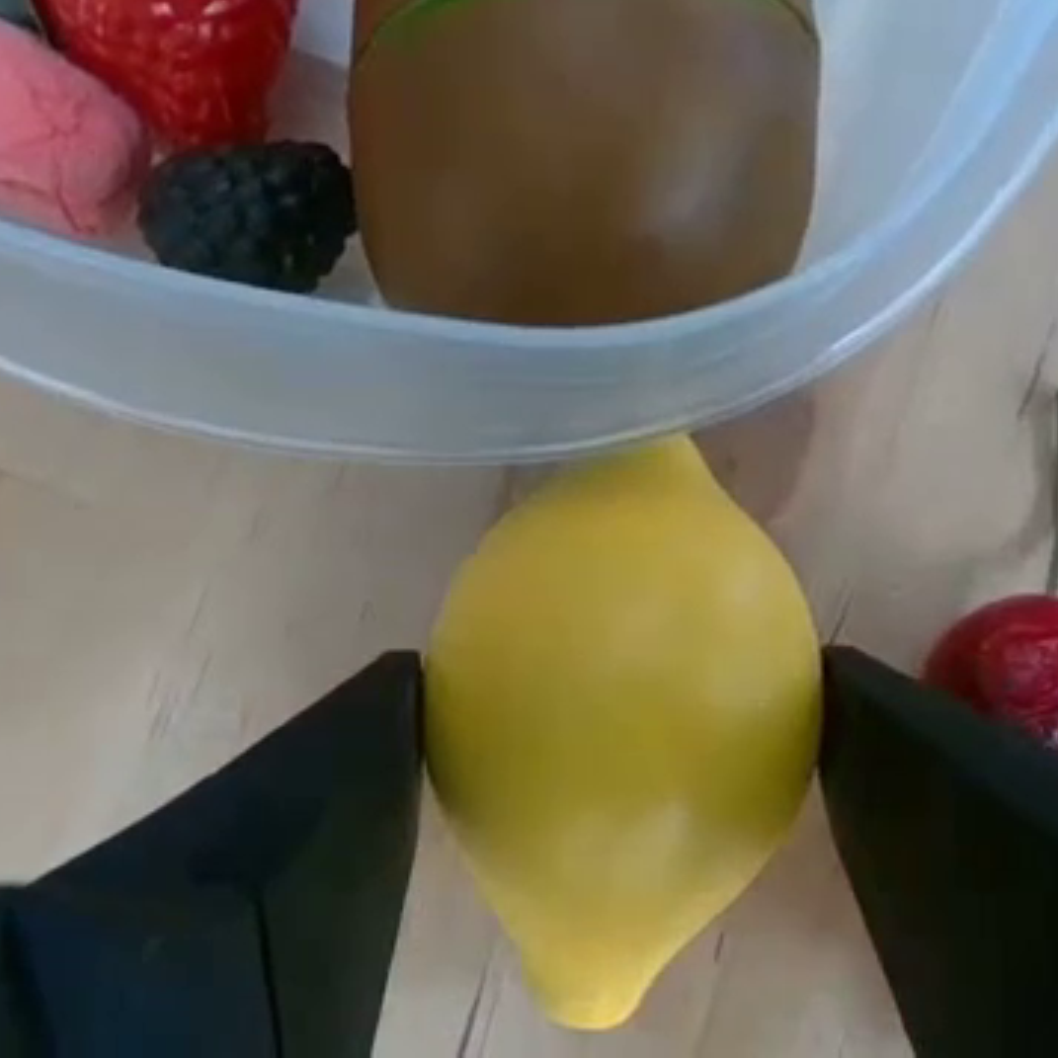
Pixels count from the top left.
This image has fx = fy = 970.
<question>Which thirds line could the strawberry at column 182, row 48 reach without crossing the centre of the frame: right or left?
[A] left
[B] right</question>
<answer>A</answer>
<question>Should someone behind the camera, looking the same way, grab the strawberry at column 182, row 48 with their right or left hand to avoid reaching across their body?
[A] right
[B] left</question>
<answer>B</answer>
<question>If the picture loses rows of pixels from its top, does the yellow lemon outlast the strawberry at column 182, row 48?
[A] no
[B] yes</question>
<answer>B</answer>
